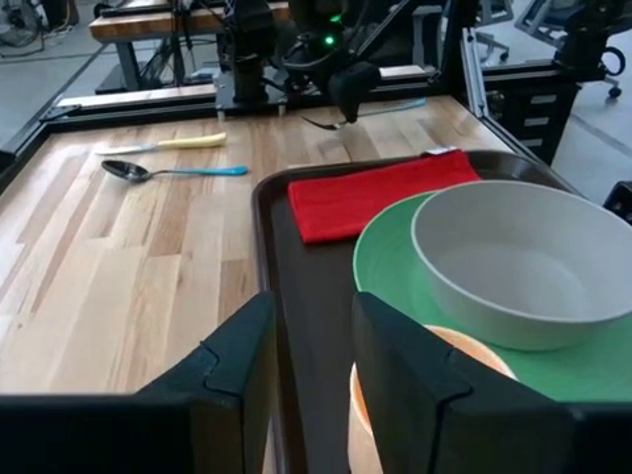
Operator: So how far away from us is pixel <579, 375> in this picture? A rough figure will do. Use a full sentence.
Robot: The depth of pixel <579, 375> is 0.32 meters.
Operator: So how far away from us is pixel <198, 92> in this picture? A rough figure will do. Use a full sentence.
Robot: The depth of pixel <198, 92> is 0.84 meters.
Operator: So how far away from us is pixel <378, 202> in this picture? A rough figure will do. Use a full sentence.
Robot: The depth of pixel <378, 202> is 0.52 meters.
